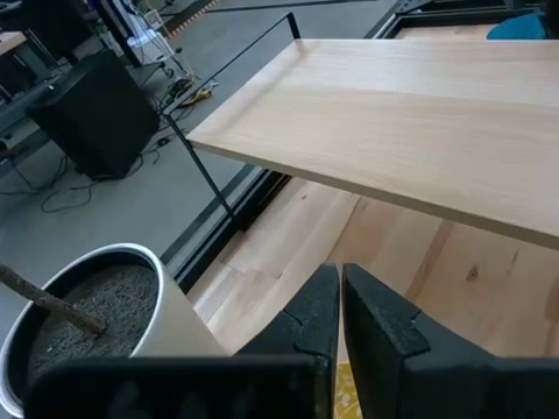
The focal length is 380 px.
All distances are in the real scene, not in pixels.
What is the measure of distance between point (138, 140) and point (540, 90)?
2565 mm

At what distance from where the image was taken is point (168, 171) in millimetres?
2276

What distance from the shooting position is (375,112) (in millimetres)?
310

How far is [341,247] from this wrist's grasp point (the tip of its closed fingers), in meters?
0.316

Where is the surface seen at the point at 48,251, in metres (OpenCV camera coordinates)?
(-1.262, 0.234, 2.137)

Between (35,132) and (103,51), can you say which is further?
(35,132)

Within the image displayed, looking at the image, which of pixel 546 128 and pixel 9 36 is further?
pixel 9 36

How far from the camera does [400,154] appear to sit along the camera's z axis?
0.265 meters

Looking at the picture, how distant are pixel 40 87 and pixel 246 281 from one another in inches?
96.92

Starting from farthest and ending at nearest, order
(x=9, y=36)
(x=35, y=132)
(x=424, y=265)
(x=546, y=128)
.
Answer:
1. (x=35, y=132)
2. (x=9, y=36)
3. (x=424, y=265)
4. (x=546, y=128)

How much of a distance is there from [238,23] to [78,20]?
1336 millimetres

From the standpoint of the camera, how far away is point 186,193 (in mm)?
2054

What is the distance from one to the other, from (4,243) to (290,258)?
8.347 ft

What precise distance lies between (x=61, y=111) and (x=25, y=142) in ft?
2.467

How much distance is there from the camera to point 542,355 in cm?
27.5

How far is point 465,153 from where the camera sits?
244 mm

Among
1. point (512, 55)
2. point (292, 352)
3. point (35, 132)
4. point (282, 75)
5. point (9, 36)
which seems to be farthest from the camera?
point (35, 132)

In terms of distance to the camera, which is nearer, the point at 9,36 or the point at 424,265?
the point at 424,265

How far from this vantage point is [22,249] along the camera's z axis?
2245mm

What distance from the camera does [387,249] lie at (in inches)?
15.55

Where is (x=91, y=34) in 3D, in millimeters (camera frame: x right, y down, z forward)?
(-1540, -1440, 3201)

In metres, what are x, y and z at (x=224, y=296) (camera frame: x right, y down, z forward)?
(-0.062, 0.099, 0.433)

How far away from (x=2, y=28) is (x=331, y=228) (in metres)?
3.066

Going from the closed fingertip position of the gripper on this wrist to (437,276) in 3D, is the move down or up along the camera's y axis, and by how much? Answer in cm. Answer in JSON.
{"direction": "down", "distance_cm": 4.4}

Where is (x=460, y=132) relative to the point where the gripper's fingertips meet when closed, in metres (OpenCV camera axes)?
(0.110, -0.075, 0.149)

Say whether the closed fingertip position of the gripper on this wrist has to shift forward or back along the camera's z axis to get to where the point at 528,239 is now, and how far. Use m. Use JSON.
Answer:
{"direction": "forward", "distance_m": 0.085}

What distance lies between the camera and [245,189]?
1.669 ft
